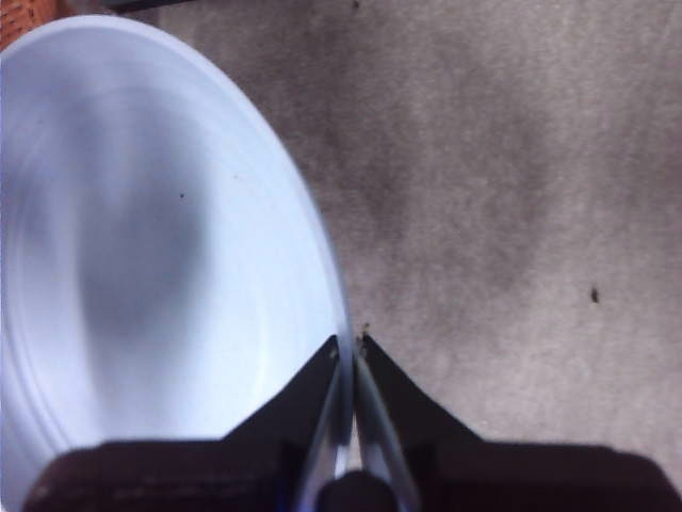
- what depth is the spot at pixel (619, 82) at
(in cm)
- I'd estimate 17.8 centimetres.
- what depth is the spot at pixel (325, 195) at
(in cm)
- I'd estimate 24.0 centimetres.
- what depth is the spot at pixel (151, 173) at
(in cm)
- I'd estimate 17.6 centimetres.
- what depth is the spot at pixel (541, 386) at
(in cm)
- I'd estimate 19.3 centimetres.
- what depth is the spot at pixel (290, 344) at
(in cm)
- I'd estimate 15.9 centimetres.
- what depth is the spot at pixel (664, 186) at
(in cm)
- I'd estimate 17.2 centimetres.
